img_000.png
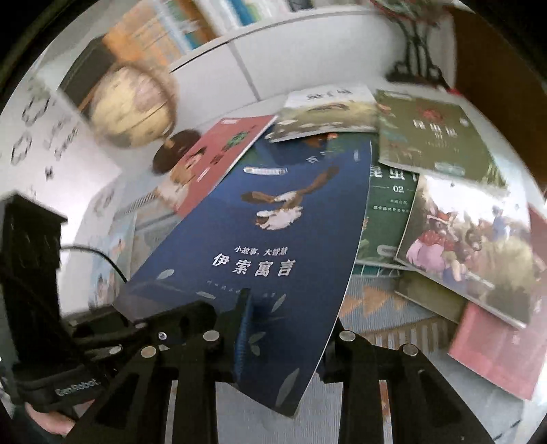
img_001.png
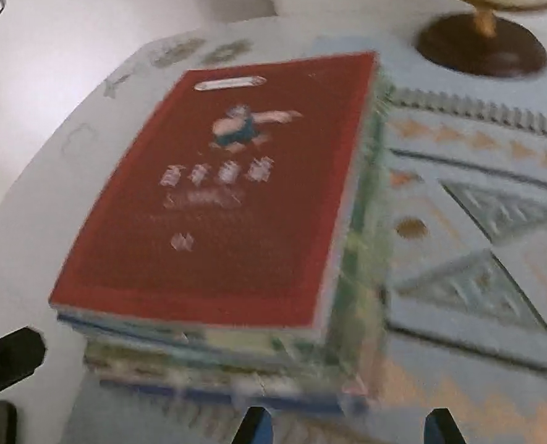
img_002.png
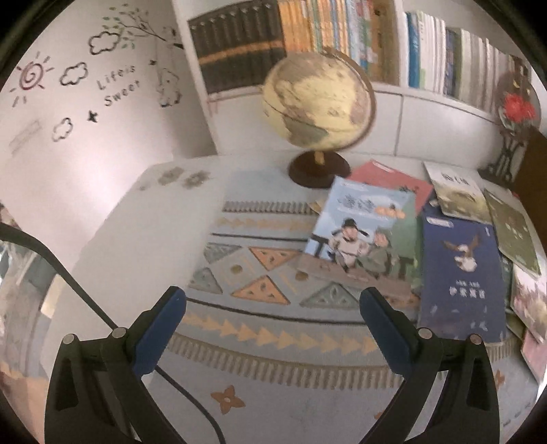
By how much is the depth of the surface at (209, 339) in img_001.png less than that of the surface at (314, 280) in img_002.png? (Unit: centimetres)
12.1
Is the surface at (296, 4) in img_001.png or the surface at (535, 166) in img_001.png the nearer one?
surface at (535, 166) in img_001.png
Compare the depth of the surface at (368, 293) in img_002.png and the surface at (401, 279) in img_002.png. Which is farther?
surface at (401, 279) in img_002.png
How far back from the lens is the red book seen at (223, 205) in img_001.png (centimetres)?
19.7
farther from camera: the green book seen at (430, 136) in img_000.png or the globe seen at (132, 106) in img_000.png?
globe
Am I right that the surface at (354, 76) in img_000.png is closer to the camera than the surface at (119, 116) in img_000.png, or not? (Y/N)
N
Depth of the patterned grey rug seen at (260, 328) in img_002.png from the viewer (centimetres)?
24.6
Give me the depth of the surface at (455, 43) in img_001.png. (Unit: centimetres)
31.4
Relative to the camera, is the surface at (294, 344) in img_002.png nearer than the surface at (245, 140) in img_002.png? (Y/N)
Y
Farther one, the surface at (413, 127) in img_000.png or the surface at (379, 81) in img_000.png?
surface at (379, 81) in img_000.png
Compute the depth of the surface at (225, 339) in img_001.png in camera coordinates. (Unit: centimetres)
15.5
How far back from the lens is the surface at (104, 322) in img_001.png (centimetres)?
18.3
